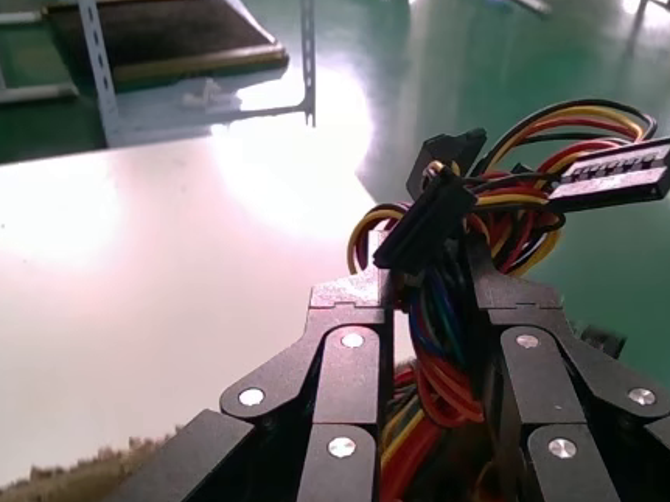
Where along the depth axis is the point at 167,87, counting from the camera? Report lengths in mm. Approx. 1670 millimetres.
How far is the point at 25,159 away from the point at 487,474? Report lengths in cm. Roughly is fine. Approx. 210 centimetres.
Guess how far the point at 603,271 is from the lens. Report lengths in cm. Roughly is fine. Approx. 186 centimetres.
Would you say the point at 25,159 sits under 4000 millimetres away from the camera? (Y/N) Y.
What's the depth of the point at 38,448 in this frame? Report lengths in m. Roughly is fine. Approx. 0.57 metres.
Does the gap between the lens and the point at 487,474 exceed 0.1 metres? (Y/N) Y.
